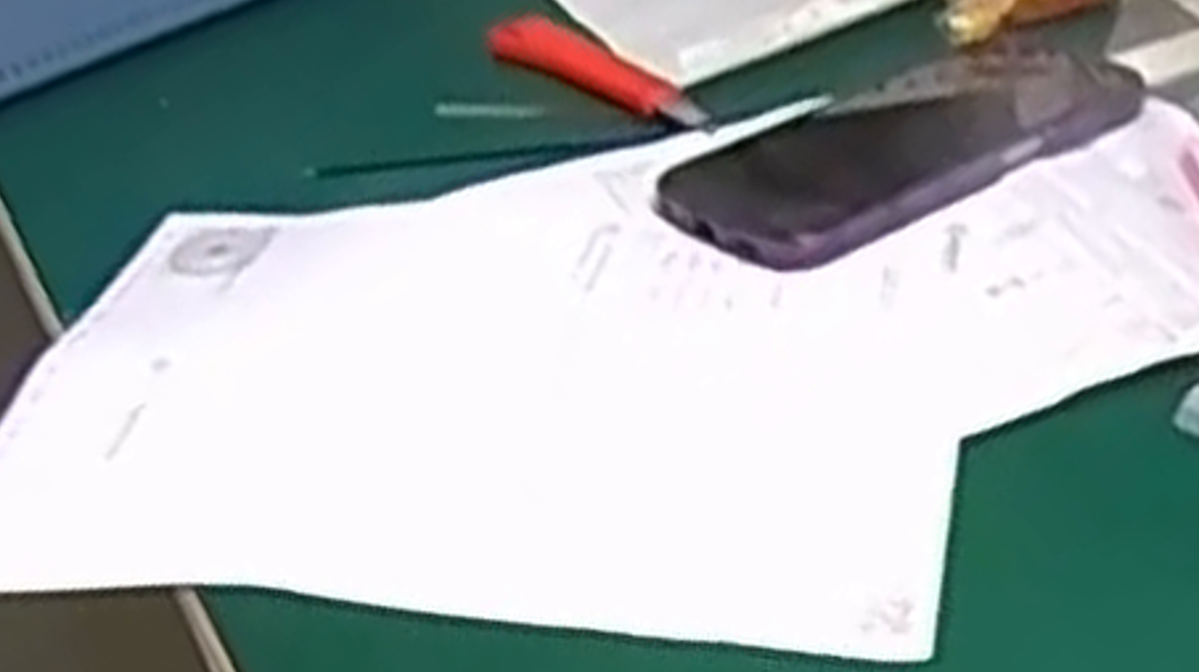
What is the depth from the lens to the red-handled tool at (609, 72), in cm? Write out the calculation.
Edges: (489, 30), (706, 118)
True span across the line of sight ≈ 9.3 cm
Span in the image = sqrt((706 - 489)^2 + (118 - 30)^2) = 234 px
Focal length ≈ 2030 px
Depth = focal length * true span / span in the image = 2030 * 9.3 / 234 = 80.7 cm
